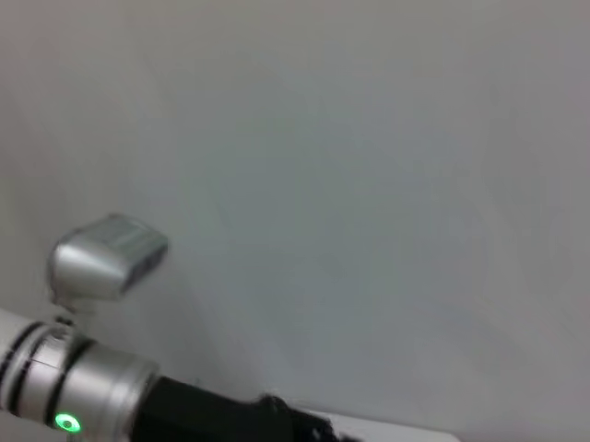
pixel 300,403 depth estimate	0.790 m.
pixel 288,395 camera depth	0.800 m.
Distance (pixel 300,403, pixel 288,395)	0.022 m.
